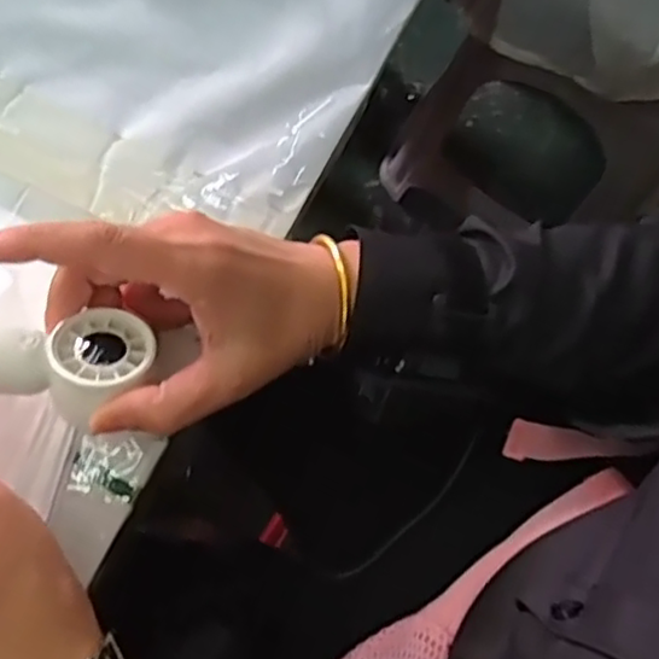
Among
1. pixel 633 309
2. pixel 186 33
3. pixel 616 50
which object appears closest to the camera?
pixel 633 309

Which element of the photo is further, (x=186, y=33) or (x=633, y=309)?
(x=186, y=33)

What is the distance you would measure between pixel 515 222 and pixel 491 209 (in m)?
0.04

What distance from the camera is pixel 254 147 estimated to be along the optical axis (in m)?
0.41

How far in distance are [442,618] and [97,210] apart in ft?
0.88

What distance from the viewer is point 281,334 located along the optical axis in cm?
33.9

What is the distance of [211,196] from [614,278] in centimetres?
20.8

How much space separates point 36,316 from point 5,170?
110mm

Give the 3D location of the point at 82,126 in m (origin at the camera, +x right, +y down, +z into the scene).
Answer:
(-0.140, -0.115, 0.402)

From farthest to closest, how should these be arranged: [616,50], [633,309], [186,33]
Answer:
[616,50]
[186,33]
[633,309]

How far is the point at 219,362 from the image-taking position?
326mm

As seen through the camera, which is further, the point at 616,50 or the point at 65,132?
the point at 616,50

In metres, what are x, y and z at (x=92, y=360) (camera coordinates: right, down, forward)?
(-0.104, 0.013, 0.323)

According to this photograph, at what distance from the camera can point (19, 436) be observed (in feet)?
1.16

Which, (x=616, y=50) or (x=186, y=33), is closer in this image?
(x=186, y=33)

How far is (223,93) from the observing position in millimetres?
423

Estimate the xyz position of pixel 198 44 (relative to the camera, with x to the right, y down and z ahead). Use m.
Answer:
(-0.079, -0.172, 0.427)

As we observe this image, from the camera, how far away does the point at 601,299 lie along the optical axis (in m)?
0.38

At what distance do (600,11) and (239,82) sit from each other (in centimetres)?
36.0

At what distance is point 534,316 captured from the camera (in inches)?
14.84

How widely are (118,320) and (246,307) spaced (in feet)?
0.20

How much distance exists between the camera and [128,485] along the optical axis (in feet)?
1.18

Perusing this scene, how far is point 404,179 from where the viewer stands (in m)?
1.16
